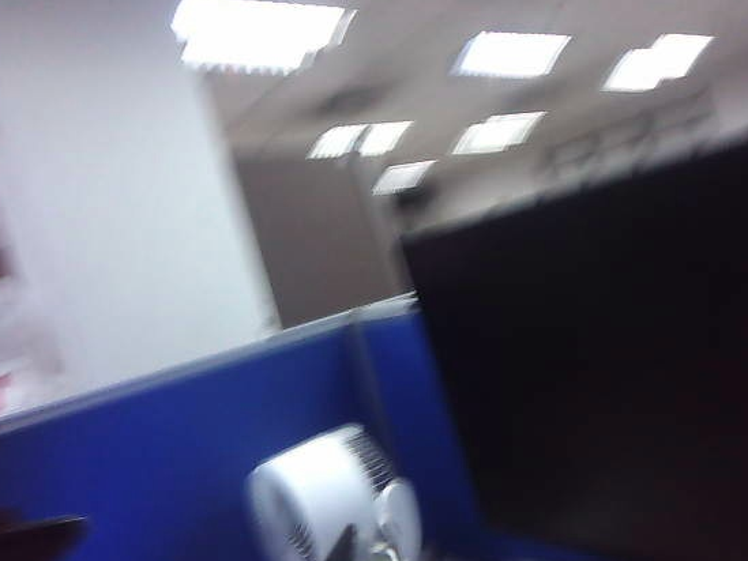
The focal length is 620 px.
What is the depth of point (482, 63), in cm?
407.6
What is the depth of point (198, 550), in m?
0.88
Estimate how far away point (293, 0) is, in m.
3.08
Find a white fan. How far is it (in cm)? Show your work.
Position in the image: (334, 481)
Edge pixels: (257, 527), (412, 488)
Size in pixels = √((412 - 257)² + (527 - 488)²) = 160 px
Physical size ≈ 23.0 cm
Distance from the camera = focal length × physical size / size in pixels = 620 × 23.0 / 160 = 89.1 cm
